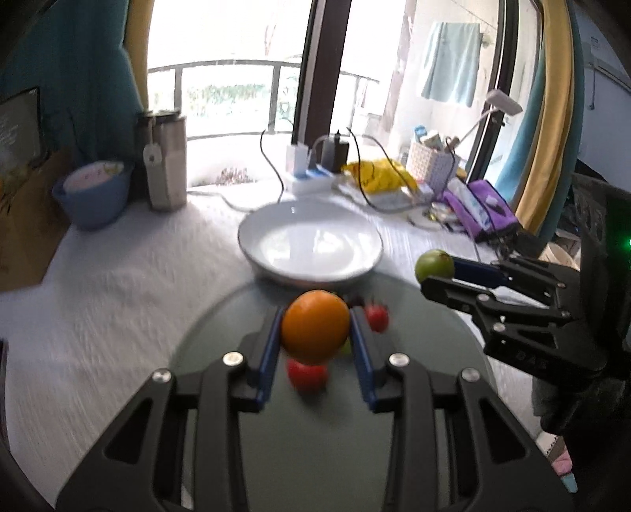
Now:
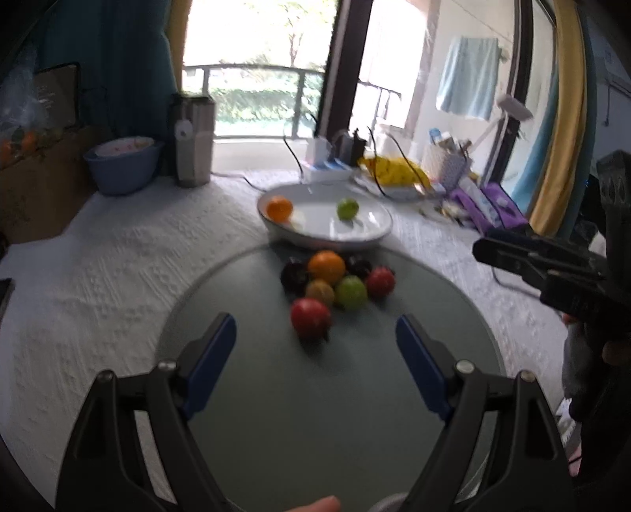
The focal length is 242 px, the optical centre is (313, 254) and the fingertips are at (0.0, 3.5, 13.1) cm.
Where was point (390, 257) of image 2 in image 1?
[382, 282]
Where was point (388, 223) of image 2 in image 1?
[378, 248]
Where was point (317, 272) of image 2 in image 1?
[307, 322]
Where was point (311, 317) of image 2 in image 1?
[308, 377]
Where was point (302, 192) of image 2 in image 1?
[285, 213]
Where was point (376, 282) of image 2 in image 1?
[370, 322]
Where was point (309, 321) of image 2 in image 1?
[306, 380]
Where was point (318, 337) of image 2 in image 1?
[317, 391]
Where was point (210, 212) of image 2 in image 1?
[190, 243]
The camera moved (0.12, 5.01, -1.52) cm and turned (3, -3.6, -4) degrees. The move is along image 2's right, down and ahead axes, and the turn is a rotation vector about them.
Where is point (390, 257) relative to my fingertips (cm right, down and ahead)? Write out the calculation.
Match in image 1: (382, 282)
Lens distortion: small
With the camera's turn undone = (382, 282) rotated by (-3, 3.6, 4) degrees = (397, 301)
Disparity in y = 301 - 257 = 44 px
Pixels from centre = 301 - 254 = 47 px
Depth = (focal length × move down - pixels from centre × move ahead) / disparity = (242 × 5.01 - 47 × (-1.52)) / 44 = (1212.42 - (-71.44)) / 44 = 1283.86 / 44 = 29.2 cm
Right of the camera ≈ 9.6 cm
Down from the camera ≈ 0.4 cm
From the fingertips = (right, down, depth) - fingertips = (9.6, 0.4, 29.2) - (0.0, 3.5, 13.1) = (9.6, -3.1, 16.1) cm
Would closing now pinch that exact spot? no
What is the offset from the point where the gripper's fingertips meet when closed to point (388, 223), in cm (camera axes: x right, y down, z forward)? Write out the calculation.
Match in image 1: (378, 248)
Lens distortion: small
With the camera's turn undone = (378, 248) rotated by (-3, 3.6, 4) degrees = (394, 266)
Disparity in y = 266 - 223 = 43 px
Pixels from centre = 266 - 254 = 12 px
Depth = (focal length × move down - pixels from centre × move ahead) / disparity = (242 × 5.01 - 12 × (-1.52)) / 43 = (1212.42 - (-18.24)) / 43 = 1230.66 / 43 = 28.6 cm
Right of the camera ≈ 9.3 cm
Down from the camera ≈ -3.8 cm
From the fingertips = (right, down, depth) - fingertips = (9.3, -3.8, 28.6) - (0.0, 3.5, 13.1) = (9.3, -7.3, 15.5) cm
Would closing now pinch that exact spot? no
